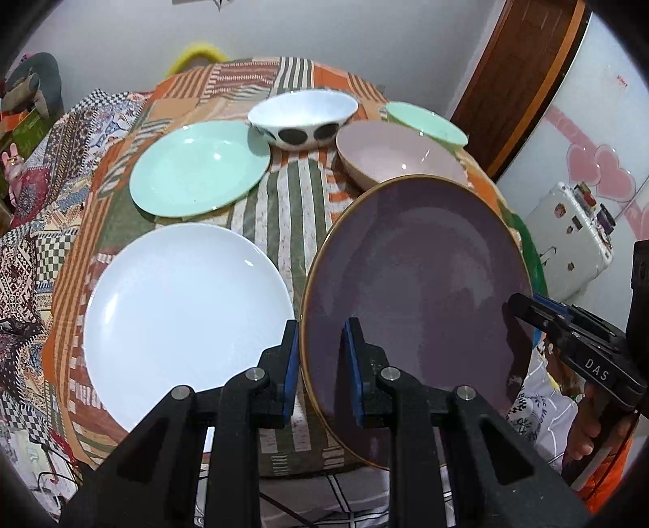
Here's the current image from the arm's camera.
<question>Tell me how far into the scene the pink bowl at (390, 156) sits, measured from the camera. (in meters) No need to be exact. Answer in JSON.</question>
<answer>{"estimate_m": 0.29}</answer>
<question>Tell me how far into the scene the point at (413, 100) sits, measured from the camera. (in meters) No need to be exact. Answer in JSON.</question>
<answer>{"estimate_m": 1.70}</answer>
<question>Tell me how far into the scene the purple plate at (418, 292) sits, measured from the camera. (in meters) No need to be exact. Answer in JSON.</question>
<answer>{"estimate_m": 0.15}</answer>
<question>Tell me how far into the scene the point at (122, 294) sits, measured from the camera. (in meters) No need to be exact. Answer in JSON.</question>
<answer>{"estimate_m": 0.17}</answer>
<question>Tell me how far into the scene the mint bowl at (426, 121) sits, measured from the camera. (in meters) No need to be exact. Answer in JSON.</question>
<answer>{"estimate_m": 0.37}</answer>
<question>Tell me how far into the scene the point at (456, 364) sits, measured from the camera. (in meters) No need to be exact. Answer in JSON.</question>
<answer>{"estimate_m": 0.14}</answer>
